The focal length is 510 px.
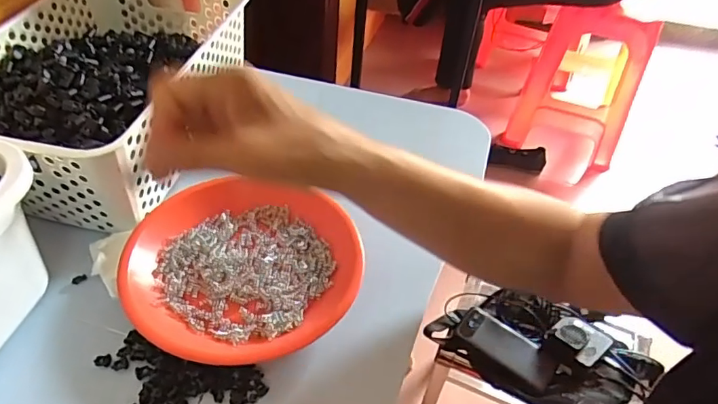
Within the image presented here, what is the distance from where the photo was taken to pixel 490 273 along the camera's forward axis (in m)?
0.396

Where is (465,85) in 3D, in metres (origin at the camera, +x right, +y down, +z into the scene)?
(0.353, -0.389, 1.759)

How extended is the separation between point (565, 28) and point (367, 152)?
50.43 inches

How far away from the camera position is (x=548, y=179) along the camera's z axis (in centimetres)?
158.0

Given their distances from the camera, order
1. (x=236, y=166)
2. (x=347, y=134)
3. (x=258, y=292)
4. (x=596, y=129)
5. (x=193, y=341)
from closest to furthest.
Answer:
(x=236, y=166) < (x=347, y=134) < (x=193, y=341) < (x=258, y=292) < (x=596, y=129)

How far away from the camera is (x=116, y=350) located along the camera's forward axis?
37.3cm

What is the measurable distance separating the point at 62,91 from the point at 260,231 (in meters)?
0.213

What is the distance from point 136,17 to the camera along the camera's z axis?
0.610 m

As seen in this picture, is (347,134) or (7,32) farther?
(7,32)

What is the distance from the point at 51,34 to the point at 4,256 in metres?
0.296

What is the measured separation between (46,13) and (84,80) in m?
0.139

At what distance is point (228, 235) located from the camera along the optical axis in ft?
1.502

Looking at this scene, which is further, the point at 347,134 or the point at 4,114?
the point at 4,114

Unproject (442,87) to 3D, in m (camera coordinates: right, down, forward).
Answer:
(0.279, -0.387, 1.785)

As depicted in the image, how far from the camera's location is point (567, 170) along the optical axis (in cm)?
158.2

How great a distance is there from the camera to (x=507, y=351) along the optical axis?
2.646 feet

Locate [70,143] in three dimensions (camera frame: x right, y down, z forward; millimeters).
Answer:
(-243, -49, 417)

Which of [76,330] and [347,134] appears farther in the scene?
[76,330]

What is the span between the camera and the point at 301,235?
460 mm

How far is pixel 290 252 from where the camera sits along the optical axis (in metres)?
0.447

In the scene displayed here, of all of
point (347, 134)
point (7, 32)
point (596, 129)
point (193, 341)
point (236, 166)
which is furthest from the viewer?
point (596, 129)

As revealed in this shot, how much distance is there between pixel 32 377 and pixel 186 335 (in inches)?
4.44

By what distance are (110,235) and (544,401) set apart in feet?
2.058
